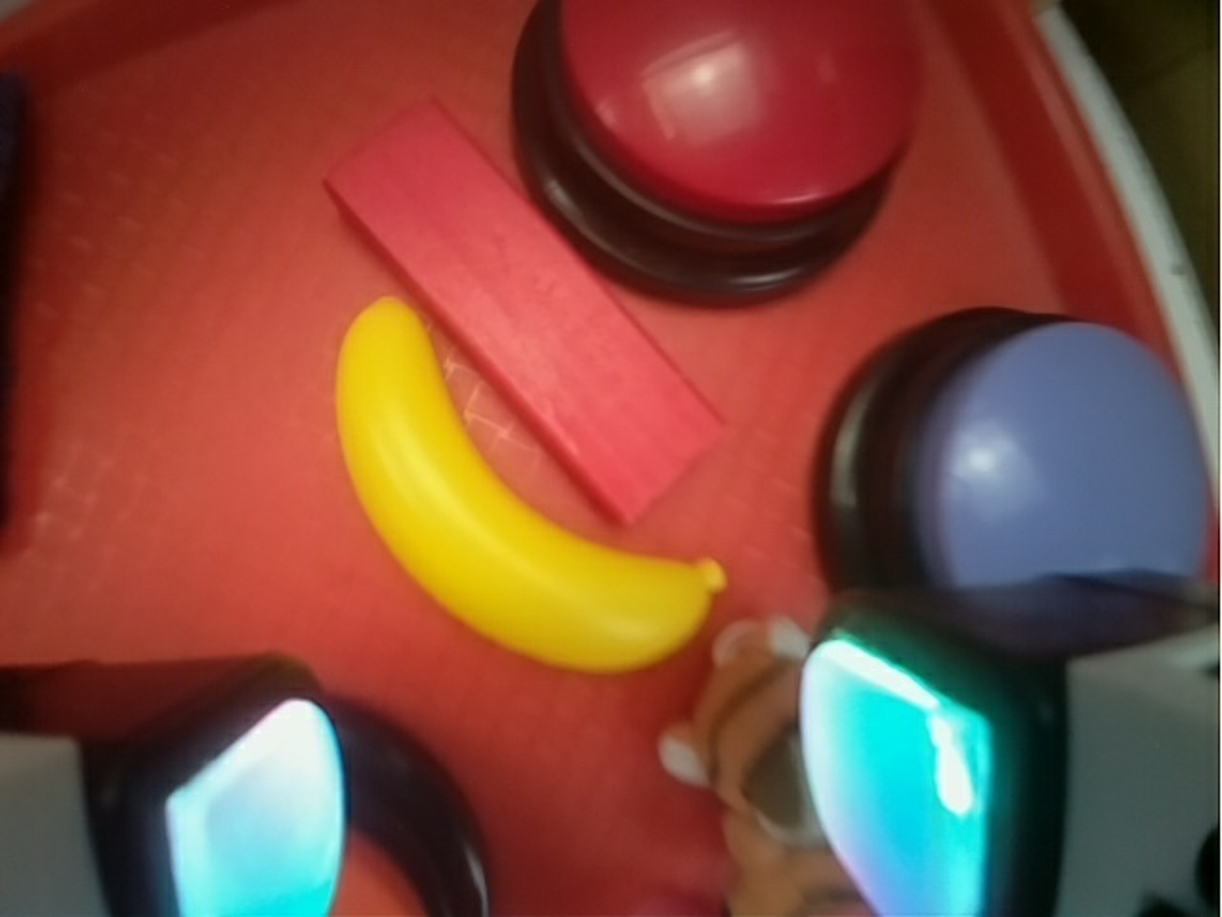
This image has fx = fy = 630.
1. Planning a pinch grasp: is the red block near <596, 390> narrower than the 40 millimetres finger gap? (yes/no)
yes
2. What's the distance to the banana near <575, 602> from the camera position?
114 millimetres
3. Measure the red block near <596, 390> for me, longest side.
92 millimetres
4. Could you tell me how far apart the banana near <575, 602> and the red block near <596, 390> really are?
41 millimetres
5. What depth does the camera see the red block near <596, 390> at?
125 millimetres
